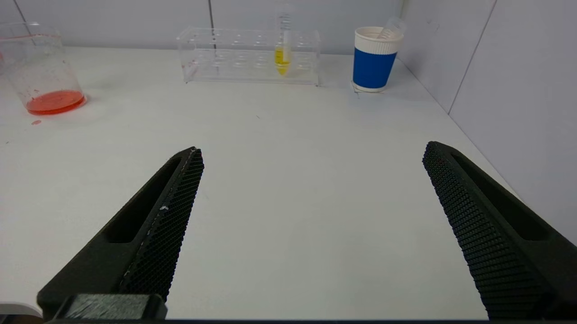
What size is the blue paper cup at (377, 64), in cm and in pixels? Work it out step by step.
Physical size ≈ 11.1 cm
Endpoints: (376, 91), (379, 27)
Size in the image = sqrt((379 - 376)^2 + (91 - 27)^2) = 64 px
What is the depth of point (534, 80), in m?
0.298
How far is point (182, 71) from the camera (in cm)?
50.7
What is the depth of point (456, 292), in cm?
22.6
